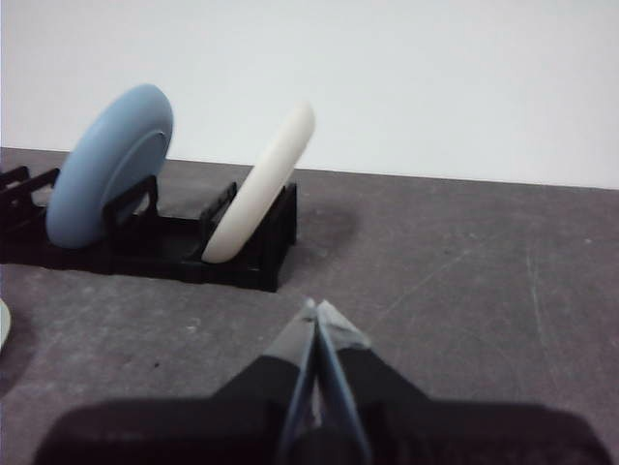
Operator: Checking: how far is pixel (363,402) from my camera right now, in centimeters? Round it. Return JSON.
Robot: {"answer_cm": 8}
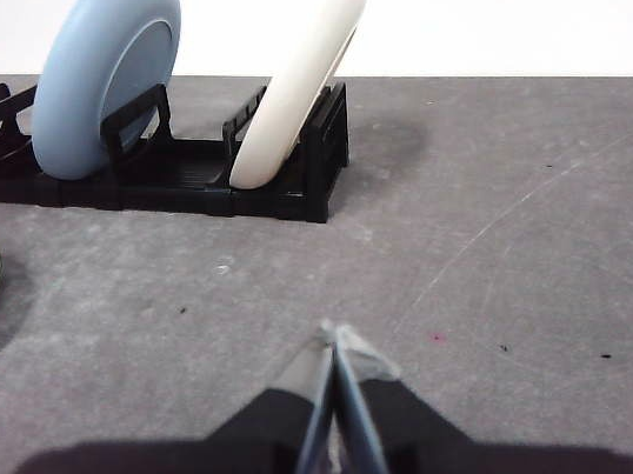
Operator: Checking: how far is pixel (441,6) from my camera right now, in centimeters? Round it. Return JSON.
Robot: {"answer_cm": 70}
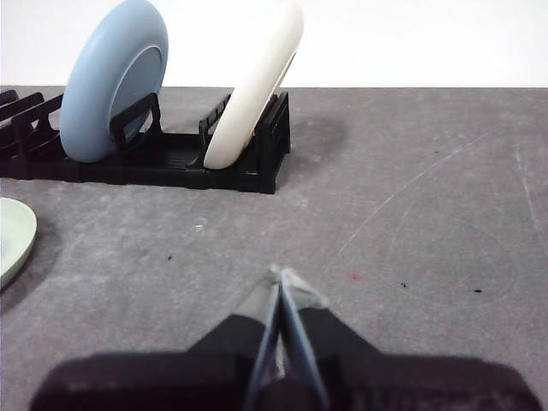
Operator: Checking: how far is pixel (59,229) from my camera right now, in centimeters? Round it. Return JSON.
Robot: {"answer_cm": 38}
